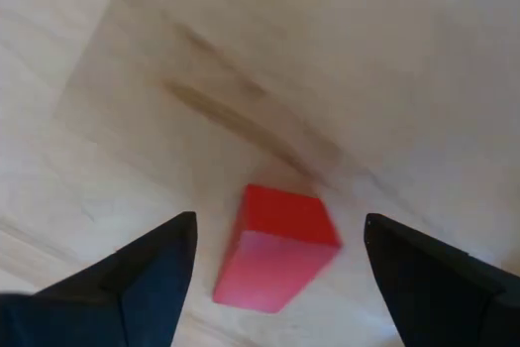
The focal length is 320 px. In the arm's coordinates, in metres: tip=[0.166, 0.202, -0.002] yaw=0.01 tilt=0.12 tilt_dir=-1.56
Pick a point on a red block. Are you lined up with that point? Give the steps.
Red block: at (276, 248)
Where the gripper would land: (285, 222)
Offset right in the picture ≈ -0.003 m
Offset up in the picture ≈ -0.004 m
Picture right, in the arm's axes = (cos(yaw), sin(yaw)) = (cos(0.01), sin(0.01)) = (1.000, 0.010)
Picture up, in the arm's axes = (-sin(yaw), cos(yaw)) = (-0.010, 1.000)
Move = offset right * picture right + offset up * picture up = -0.003 * (1.000, 0.010) + (-0.004) * (-0.010, 1.000) = (-0.003, -0.004) m
Goal = tip + move = (0.166, 0.202) + (-0.003, -0.004) = (0.163, 0.198) m
Distance to move = sqrt((-0.003)^2 + (-0.004)^2) = 0.005 m
Lined up (within 0.02 m)? 0.005 < 0.02, so yes
